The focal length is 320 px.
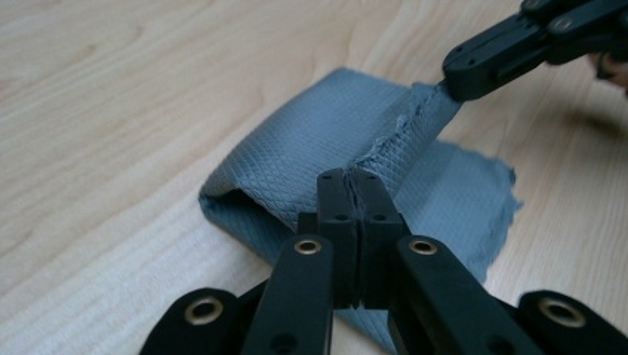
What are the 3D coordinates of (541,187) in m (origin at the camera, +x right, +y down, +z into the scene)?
(0.133, 0.005, 0.186)

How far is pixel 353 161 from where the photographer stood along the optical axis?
11.8cm

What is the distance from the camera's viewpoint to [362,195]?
8.6 cm

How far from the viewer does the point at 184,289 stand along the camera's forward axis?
0.13m

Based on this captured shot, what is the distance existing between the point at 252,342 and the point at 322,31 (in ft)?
0.79

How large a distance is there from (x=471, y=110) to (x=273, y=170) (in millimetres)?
167

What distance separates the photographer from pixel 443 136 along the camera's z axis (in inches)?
7.80

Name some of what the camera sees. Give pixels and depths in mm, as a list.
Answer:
- cloth (348, 141): 131 mm

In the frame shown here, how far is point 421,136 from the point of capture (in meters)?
0.13

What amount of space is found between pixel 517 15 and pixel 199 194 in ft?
0.57

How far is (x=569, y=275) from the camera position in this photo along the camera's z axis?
6.15 inches

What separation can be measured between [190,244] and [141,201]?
0.03 m

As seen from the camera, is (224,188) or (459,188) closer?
(224,188)

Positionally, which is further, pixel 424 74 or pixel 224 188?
pixel 424 74

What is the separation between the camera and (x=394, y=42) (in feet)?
0.82

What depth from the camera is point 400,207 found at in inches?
6.31

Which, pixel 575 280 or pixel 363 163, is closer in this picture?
pixel 363 163

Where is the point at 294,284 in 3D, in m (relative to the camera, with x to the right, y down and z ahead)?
(-0.004, 0.020, 0.060)
